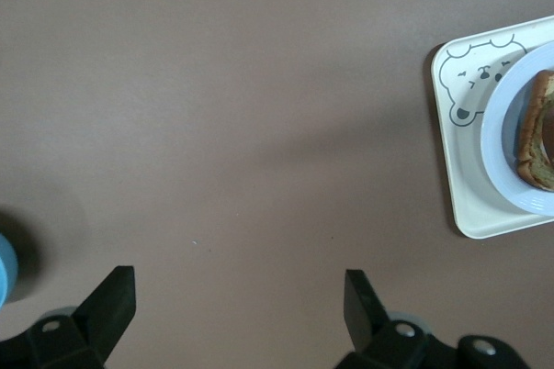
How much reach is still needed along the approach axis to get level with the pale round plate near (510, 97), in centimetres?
27.6 centimetres
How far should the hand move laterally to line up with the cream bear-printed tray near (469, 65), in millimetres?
right by 272 millimetres
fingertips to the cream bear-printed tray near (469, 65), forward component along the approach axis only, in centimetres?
30.0 centimetres
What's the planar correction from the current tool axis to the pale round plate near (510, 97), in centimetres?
right by 31.1 centimetres, up by 10.6 centimetres
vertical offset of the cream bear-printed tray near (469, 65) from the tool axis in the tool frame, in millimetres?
up by 148 millimetres
